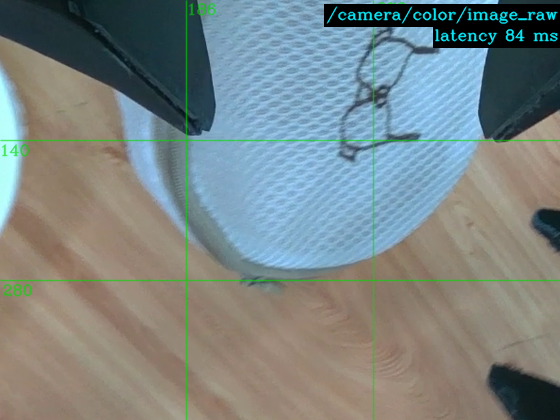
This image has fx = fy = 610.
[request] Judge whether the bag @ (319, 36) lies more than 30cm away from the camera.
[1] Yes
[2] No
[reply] [2]
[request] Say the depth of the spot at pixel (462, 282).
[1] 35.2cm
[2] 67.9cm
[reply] [1]
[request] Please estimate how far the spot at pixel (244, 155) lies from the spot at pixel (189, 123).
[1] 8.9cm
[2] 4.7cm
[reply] [1]
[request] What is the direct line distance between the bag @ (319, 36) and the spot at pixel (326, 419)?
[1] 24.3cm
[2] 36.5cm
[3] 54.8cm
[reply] [1]
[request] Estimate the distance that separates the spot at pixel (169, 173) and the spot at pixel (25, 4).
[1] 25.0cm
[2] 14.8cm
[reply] [2]
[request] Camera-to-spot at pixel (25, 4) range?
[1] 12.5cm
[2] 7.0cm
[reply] [2]
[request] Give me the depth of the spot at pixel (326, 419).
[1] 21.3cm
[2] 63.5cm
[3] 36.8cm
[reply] [3]
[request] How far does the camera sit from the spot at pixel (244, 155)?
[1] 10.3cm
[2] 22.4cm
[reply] [2]
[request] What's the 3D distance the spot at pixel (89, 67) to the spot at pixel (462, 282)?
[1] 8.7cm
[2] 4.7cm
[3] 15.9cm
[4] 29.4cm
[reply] [4]
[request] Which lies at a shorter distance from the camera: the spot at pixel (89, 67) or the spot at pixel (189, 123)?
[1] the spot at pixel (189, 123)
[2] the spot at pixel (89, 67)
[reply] [2]
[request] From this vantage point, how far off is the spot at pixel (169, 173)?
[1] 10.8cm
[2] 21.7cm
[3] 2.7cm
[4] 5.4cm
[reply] [2]
